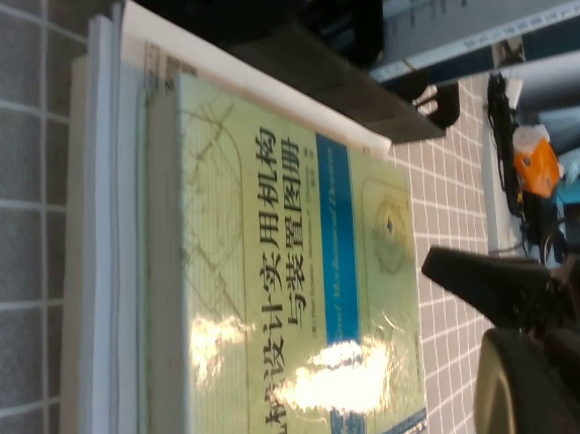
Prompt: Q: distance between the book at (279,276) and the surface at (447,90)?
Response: ~25.0 cm

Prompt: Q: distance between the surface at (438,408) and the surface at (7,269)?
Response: ~52.6 cm

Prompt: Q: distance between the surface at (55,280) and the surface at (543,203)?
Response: ~112.2 cm

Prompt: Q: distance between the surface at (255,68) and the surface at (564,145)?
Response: ~113.2 cm

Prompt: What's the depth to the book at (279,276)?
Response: Somewhere near 28.1 cm.

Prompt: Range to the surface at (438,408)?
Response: Roughly 65.4 cm.

